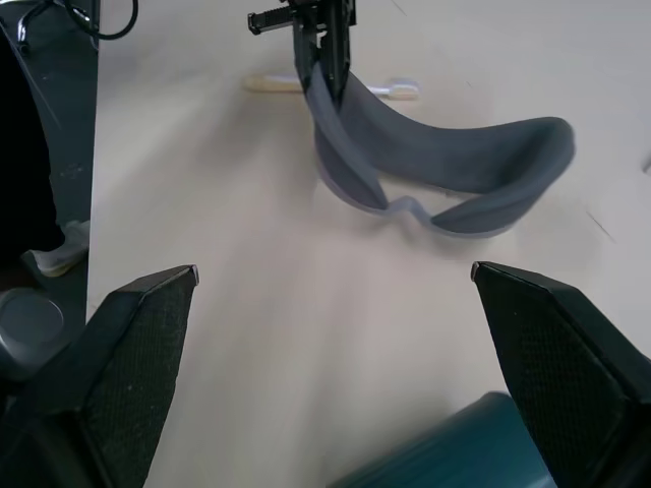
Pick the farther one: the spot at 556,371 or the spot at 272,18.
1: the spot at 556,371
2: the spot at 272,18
2
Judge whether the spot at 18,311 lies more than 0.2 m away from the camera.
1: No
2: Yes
2
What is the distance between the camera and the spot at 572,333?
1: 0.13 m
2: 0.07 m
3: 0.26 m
2
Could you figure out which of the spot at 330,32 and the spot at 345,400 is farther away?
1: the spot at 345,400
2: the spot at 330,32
2
